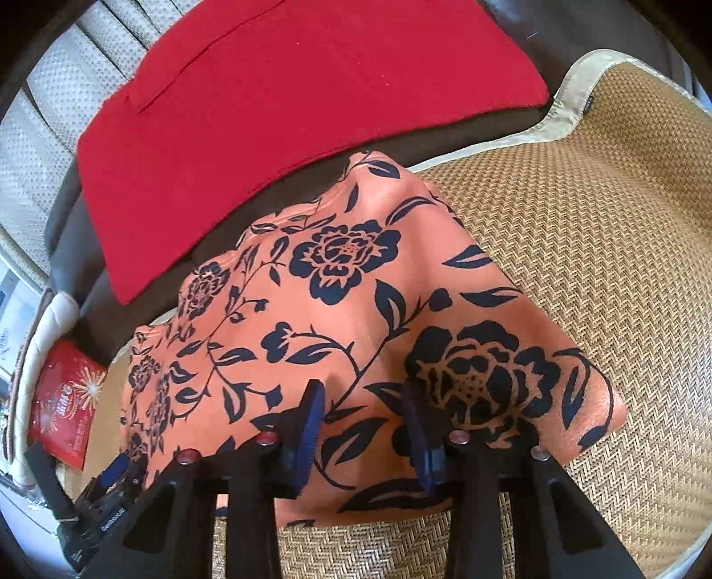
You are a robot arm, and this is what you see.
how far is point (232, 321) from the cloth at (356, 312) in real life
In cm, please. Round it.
approximately 10 centimetres

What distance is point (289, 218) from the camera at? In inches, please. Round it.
approximately 9 inches

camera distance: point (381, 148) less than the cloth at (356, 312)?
nope

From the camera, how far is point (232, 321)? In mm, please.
approximately 190 millimetres

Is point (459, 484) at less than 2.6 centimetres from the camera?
nope

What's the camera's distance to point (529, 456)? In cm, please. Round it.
approximately 7 centimetres

